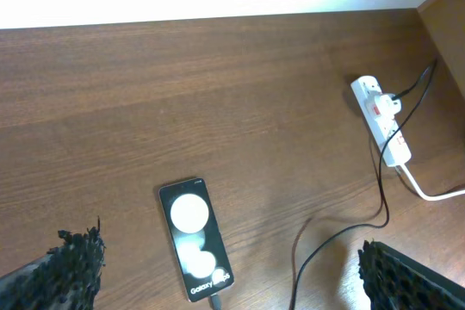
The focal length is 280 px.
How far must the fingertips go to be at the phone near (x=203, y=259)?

331 millimetres.

